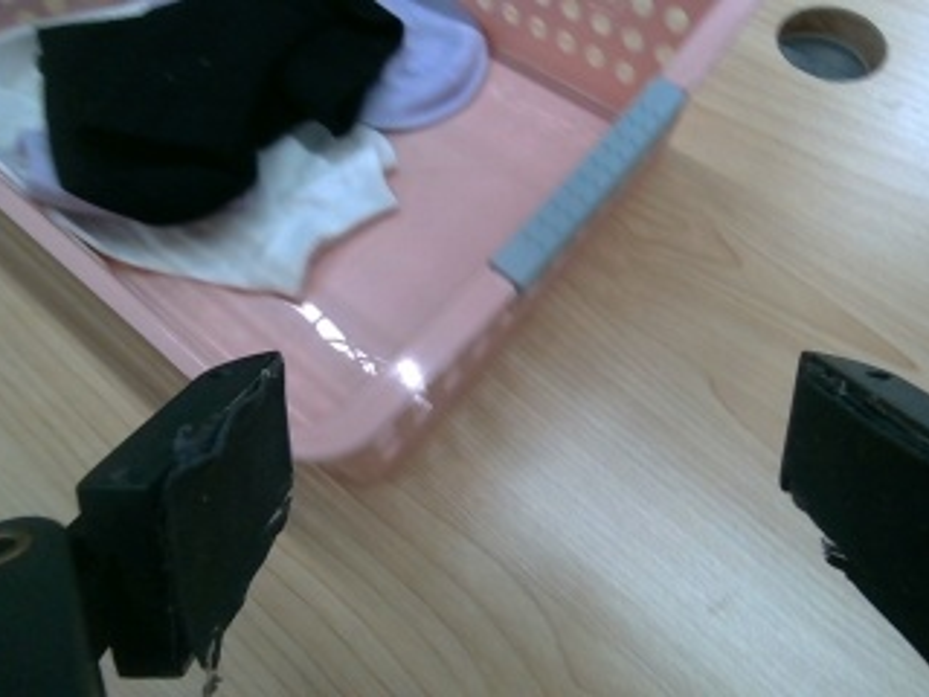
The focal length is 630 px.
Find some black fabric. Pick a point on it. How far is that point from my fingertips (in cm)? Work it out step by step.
Where the fingertips would meet: at (530, 384), depth ≈ 11.2 cm
Black fabric: at (184, 82), depth ≈ 25.2 cm
Ahead = object depth - fingertip depth = 25.2 - 11.2 = 14.0 cm
Right of the fingertips ≈ -12.8 cm
Down from the fingertips ≈ -11.3 cm
Straight-line distance = √(ahead² + right² + down²) = √(14.0² + (-12.8)² + (-11.3)²) = 22.1 cm
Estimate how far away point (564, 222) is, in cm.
16.1
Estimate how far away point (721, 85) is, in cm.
28.5
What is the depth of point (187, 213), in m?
0.244
